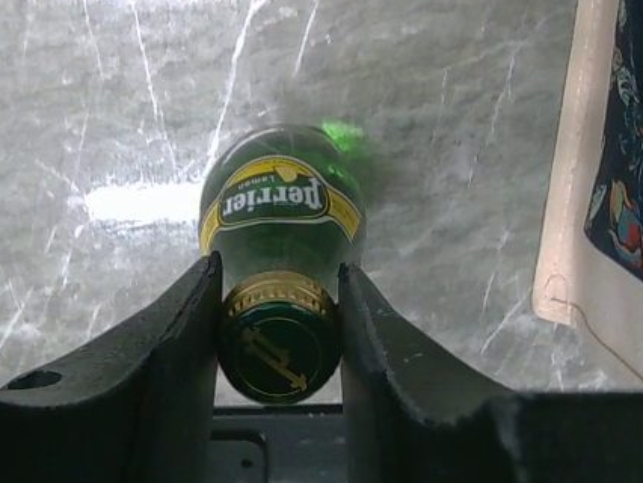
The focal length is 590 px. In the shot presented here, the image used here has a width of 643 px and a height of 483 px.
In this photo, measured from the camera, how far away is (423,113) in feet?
0.981

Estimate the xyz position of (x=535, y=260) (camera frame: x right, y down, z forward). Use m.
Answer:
(0.116, 0.010, 0.326)

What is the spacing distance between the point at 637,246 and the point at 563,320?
100mm

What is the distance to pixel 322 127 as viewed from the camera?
0.300 m

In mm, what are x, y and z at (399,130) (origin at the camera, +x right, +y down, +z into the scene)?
(40, -57, 301)

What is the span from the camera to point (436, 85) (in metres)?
0.295

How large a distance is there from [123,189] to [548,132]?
0.223 metres

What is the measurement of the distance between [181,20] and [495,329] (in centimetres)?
23.6

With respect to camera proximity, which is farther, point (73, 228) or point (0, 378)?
point (0, 378)

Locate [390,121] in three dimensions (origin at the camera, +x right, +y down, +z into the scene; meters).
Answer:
(0.035, -0.061, 0.300)

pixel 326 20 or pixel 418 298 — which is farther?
pixel 418 298

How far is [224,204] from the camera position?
0.187 meters

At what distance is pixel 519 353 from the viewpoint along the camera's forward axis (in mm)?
344

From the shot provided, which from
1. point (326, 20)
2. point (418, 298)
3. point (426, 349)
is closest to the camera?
point (426, 349)

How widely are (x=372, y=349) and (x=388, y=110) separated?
222 millimetres

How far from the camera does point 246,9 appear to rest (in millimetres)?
280

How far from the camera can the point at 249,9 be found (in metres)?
0.280

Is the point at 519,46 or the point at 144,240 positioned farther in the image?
the point at 144,240

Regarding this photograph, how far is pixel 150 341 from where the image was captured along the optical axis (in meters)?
0.089

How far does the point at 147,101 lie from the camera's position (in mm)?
293

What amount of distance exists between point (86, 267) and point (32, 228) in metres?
0.035

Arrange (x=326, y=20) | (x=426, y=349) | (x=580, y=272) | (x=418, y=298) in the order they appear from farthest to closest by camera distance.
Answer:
(x=418, y=298) > (x=580, y=272) > (x=326, y=20) > (x=426, y=349)

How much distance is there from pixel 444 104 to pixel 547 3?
0.069 metres
